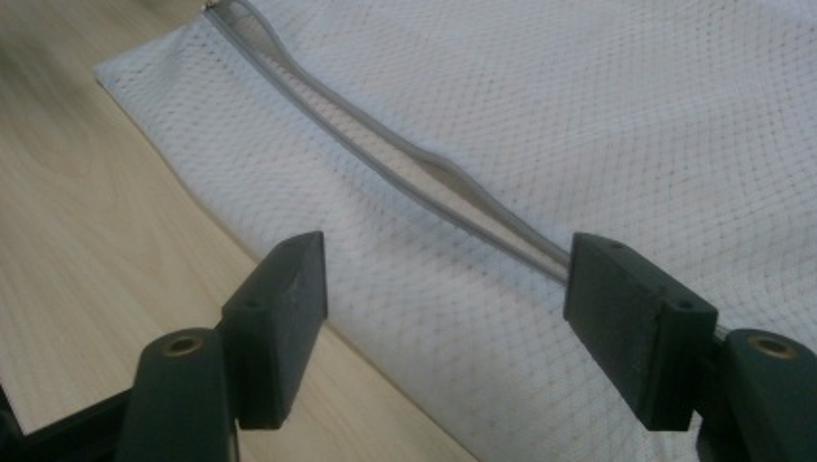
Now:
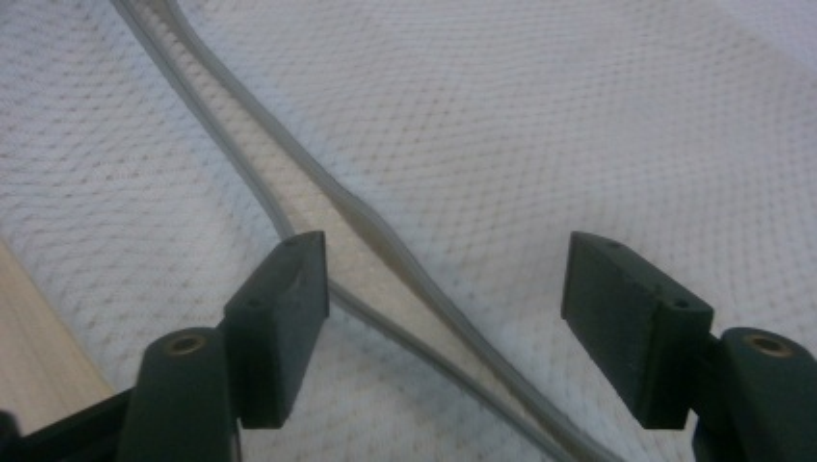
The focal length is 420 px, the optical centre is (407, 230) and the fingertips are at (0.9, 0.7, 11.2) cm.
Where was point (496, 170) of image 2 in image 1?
[533, 125]
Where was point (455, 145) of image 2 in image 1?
[499, 111]
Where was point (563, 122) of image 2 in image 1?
[582, 86]
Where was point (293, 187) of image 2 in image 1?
[385, 154]
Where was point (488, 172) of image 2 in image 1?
[527, 126]
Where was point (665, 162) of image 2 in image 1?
[672, 103]
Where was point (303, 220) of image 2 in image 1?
[396, 173]
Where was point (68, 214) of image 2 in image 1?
[239, 185]
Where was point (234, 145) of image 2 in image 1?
[338, 131]
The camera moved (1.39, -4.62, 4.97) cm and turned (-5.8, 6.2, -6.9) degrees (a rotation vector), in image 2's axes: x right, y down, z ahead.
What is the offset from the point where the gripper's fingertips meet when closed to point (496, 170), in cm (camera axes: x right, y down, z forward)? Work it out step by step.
Match in image 1: (533, 125)
Lens distortion: small
Without the rotation = (533, 125) rotated by (5.8, -6.2, 6.9) degrees = (502, 96)
Disparity in y = 96 − 170 = -74 px
Pixels from centre = 96 − 230 = -134 px
Depth = (focal length × move down − pixels from centre × move ahead) / disparity = (420 × (-4.62) − (-134) × 4.97) / (-74) = (-1940.4 − (-665.98)) / (-74) = -1274.42 / (-74) = 17.2 cm
Right of the camera = (x − centre x) × depth / focal length = (496 − 407) × 17.2 / 420 = 3.6 cm
Down from the camera = (y − centre y) × depth / focal length = (170 − 230) × 17.2 / 420 = -2.5 cm
Offset = (right, down, depth) − fingertips = (3.6, -2.5, 17.2) − (0.9, 0.7, 11.2) = (2.7, -3.2, 6.0) cm
If I closed now, would that point be between the fingertips? no
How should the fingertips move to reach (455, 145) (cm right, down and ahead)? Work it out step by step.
Match in image 1: (499, 111)
Lens distortion: small
Without the rotation = (499, 111) rotated by (5.8, -6.2, 6.9) degrees = (471, 76)
Disparity in y = 76 − 145 = -69 px
Pixels from centre = 76 − 230 = -154 px
Depth = (focal length × move down − pixels from centre × move ahead) / disparity = (420 × (-4.62) − (-154) × 4.97) / (-69) = (-1940.4 − (-765.38)) / (-69) = -1175.02 / (-69) = 17.0 cm
Right of the camera = (x − centre x) × depth / focal length = (455 − 407) × 17.0 / 420 = 1.9 cm
Down from the camera = (y − centre y) × depth / focal length = (145 − 230) × 17.0 / 420 = -3.4 cm
Offset = (right, down, depth) − fingertips = (1.9, -3.4, 17.0) − (0.9, 0.7, 11.2) = (1.0, -4.1, 5.8) cm
If I closed now, would that point be between the fingertips? no
